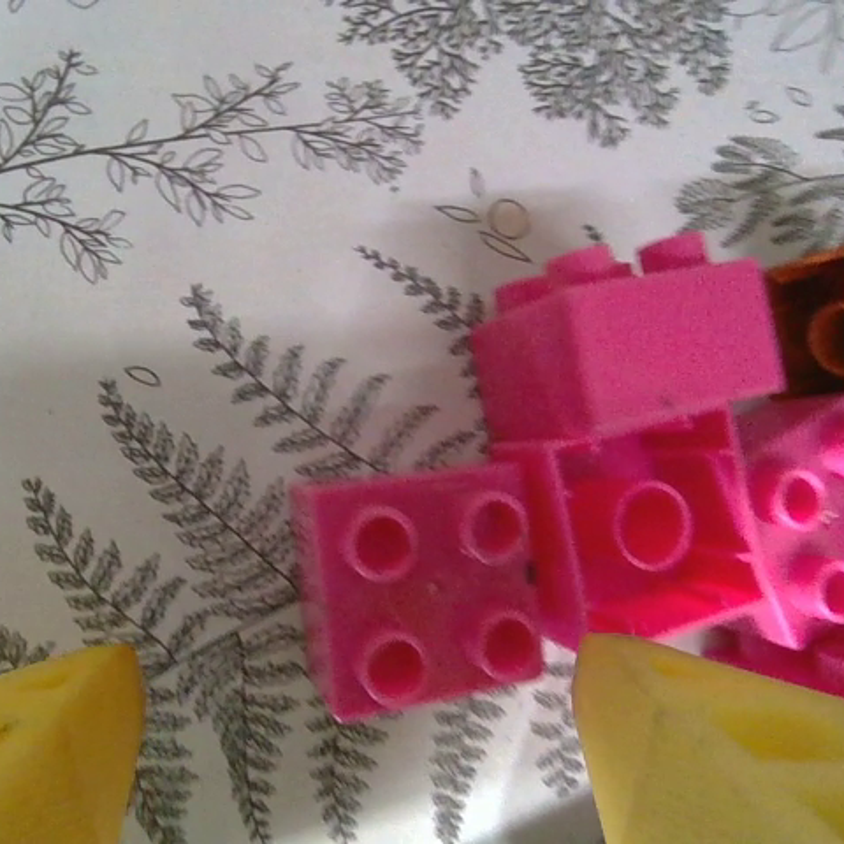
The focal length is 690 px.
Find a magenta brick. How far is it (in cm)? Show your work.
Pixel: (415, 561)
Edge pixels: (406, 477), (429, 701)
Size in the image = √((429 − 406)² + (701 − 477)²) = 225 px
True size ≈ 3.0 cm
Distance from the camera = focal length × true size ÷ size in the image = 690 × 3.0 ÷ 225 = 9.2 cm
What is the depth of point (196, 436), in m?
0.106
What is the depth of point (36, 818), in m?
0.066
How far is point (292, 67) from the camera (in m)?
0.112
